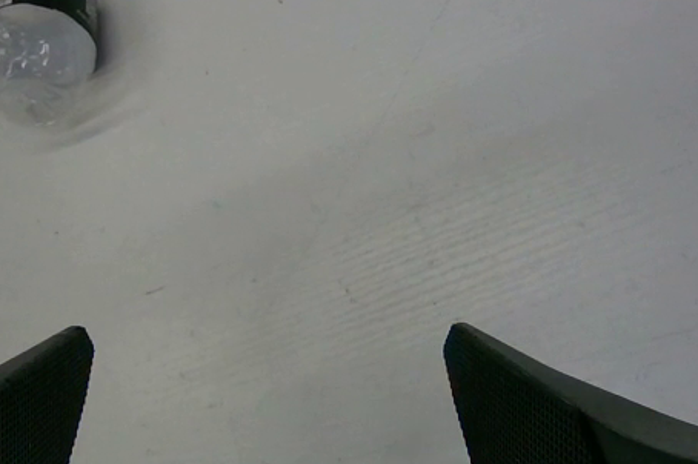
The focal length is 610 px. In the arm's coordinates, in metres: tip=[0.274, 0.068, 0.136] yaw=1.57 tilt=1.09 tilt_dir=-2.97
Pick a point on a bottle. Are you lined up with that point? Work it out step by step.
Bottle: pixel (31, 25)
Going straight down, the gripper lands at: (361, 346)
Gap right in the picture ≈ -0.137 m
Gap up in the picture ≈ 0.146 m
Picture right, in the arm's axes = (cos(yaw), sin(yaw)) = (cos(1.57), sin(1.57)) = (0.001, 1.000)
Picture up, in the arm's axes = (-sin(yaw), cos(yaw)) = (-1.000, 0.001)
Move = gap right × picture right + gap up × picture up = -0.137 × (0.001, 1.000) + 0.146 × (-1.000, 0.001) = (-0.146, -0.137) m
New position = tip + move = (0.274, 0.068) + (-0.146, -0.137) = (0.128, -0.069) m
Length of the move = √((-0.146)² + (-0.137)²) = 0.200 m
Lined up (within 0.02 m)? 0.200 ≥ 0.02, so no
